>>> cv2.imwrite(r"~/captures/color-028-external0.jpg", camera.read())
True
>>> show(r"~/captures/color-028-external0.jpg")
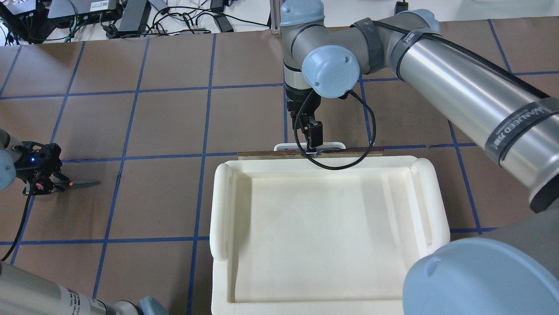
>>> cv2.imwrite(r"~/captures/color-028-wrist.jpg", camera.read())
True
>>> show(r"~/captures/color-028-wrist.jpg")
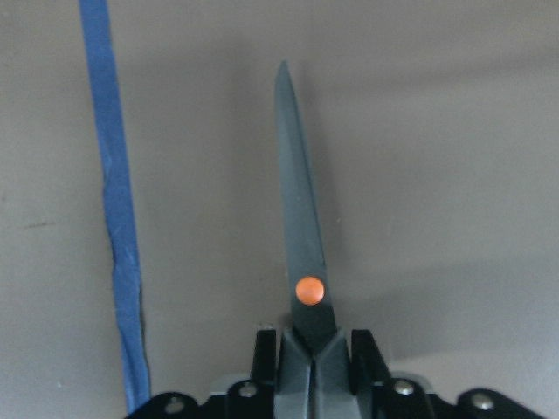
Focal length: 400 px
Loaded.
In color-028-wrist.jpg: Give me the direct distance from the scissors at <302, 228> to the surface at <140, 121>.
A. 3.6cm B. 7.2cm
B
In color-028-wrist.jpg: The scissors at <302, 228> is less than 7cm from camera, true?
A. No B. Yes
A
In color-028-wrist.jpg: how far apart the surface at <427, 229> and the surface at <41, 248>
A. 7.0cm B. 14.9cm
B
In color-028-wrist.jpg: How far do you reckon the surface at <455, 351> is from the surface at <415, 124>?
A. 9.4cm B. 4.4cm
A
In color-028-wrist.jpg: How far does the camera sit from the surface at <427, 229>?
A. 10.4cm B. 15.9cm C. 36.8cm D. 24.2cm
B
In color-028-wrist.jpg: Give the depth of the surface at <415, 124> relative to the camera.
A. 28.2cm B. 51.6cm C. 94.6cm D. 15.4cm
D
